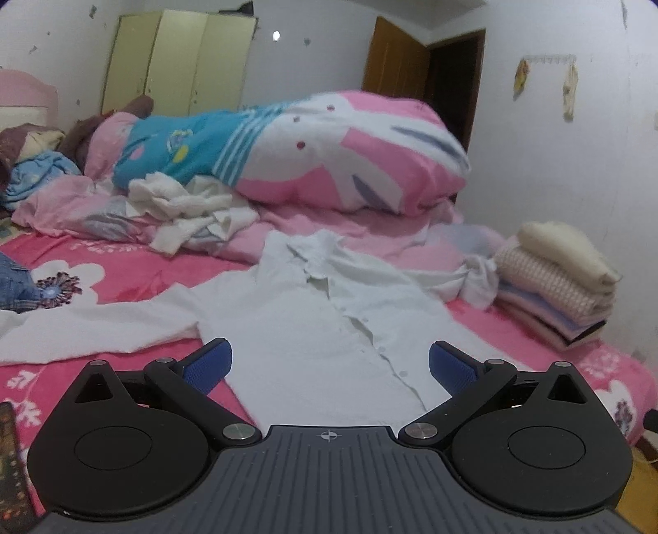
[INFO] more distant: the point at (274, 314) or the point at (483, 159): The point at (483, 159).
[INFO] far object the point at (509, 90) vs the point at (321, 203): The point at (509, 90).
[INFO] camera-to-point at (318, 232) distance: 27 in.
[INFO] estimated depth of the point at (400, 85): 91 in.
